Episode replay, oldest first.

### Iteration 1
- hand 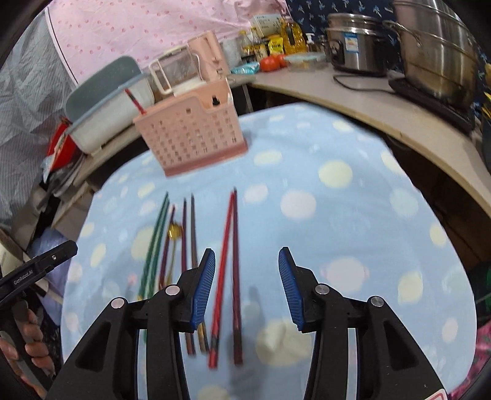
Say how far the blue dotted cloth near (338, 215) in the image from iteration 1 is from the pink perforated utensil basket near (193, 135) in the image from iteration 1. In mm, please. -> 267

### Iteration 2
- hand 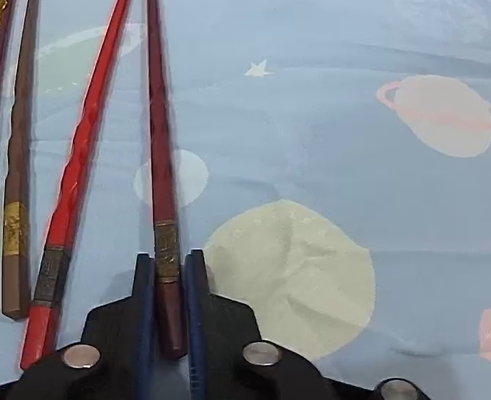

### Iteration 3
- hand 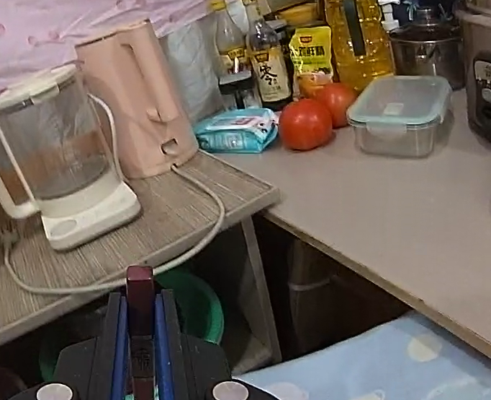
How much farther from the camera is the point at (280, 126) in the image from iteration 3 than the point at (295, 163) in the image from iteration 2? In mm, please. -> 573
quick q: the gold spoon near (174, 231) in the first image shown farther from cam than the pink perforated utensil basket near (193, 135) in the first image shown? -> no
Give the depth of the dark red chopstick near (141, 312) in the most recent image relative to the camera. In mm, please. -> 113
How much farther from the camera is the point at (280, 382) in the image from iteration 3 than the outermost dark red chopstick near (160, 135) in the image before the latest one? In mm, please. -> 248
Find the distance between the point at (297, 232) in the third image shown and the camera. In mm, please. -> 553
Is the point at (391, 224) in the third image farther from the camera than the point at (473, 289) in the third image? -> yes
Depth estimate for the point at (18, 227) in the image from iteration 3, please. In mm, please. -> 637
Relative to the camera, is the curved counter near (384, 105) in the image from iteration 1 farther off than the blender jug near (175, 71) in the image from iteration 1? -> no
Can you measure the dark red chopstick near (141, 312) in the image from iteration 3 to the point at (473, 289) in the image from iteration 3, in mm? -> 379
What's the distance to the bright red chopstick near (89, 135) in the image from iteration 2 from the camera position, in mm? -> 152
